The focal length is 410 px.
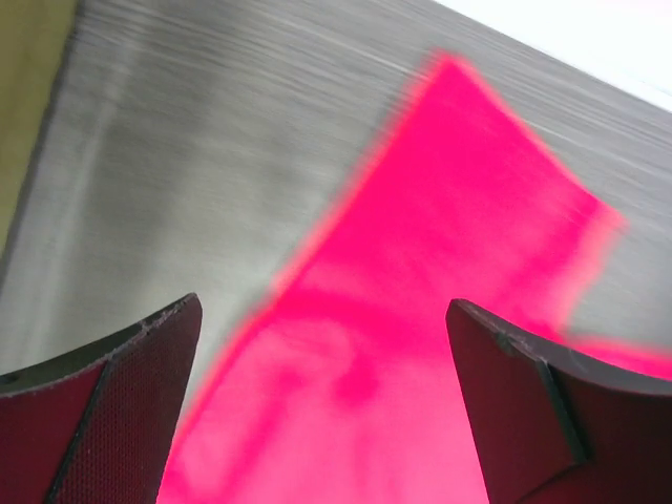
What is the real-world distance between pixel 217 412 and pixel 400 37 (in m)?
0.254

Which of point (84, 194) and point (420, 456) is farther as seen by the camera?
point (420, 456)

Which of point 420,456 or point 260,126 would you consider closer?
point 260,126

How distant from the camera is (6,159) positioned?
186 millimetres

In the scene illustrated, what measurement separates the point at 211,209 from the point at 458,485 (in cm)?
27.2

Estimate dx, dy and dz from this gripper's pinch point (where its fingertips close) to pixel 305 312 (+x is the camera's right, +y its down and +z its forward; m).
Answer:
(-0.017, 0.018, 0.108)

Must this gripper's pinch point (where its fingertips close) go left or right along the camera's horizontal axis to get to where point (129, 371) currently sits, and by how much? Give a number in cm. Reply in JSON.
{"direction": "left", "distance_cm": 4.5}

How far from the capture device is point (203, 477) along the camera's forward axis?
26.1 cm

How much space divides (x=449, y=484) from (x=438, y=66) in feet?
0.973

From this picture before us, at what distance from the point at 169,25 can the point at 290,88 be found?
0.228ft

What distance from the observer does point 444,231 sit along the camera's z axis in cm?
26.9

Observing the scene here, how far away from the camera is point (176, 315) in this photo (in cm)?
12.4

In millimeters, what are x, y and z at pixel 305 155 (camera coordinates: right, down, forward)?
(-19, -58, 242)

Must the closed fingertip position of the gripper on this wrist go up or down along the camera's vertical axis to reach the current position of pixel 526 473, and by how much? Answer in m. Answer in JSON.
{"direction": "down", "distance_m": 0.031}

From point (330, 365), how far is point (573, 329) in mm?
190

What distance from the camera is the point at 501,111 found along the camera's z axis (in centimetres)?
26.6

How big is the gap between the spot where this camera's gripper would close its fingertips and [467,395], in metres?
0.055

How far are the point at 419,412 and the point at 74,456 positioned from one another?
25.3 cm

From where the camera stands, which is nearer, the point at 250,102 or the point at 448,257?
the point at 250,102

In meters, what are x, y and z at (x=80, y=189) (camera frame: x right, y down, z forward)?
(-0.137, -0.035, 0.218)

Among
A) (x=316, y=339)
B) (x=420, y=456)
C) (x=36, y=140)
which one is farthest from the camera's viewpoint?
(x=420, y=456)

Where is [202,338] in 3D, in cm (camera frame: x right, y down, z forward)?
(-8.1, 5.1, 24.6)

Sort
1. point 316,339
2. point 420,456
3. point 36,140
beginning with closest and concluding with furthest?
point 36,140 < point 316,339 < point 420,456

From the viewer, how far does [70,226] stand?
0.219 metres

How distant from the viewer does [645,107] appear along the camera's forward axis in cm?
29.3

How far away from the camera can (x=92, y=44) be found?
0.208m

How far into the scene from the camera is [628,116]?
0.952 feet
